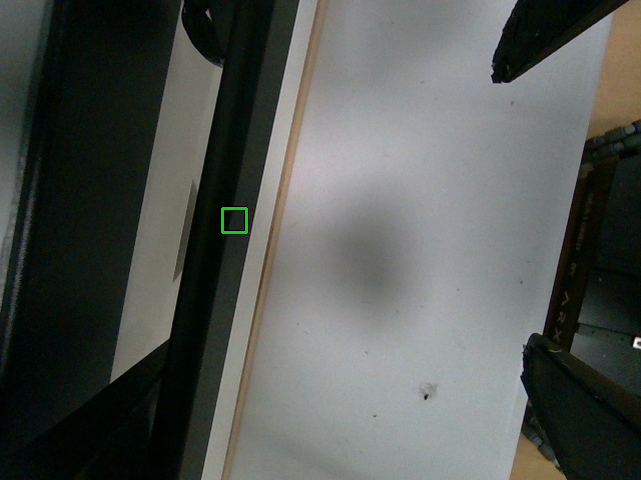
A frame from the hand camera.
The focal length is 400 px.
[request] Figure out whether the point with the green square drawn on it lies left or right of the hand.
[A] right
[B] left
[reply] B
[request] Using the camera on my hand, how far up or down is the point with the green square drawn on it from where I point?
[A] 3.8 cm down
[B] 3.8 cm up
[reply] B
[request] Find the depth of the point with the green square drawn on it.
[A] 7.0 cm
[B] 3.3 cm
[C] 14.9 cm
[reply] A
